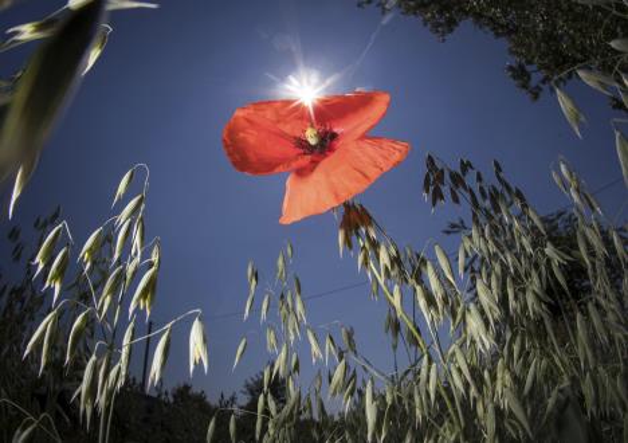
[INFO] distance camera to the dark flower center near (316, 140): 0.283 meters
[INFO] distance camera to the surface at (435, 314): 0.271 meters
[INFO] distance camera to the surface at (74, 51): 0.113 meters
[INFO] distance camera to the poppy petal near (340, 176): 0.266 meters
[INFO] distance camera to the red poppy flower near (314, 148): 0.295 meters
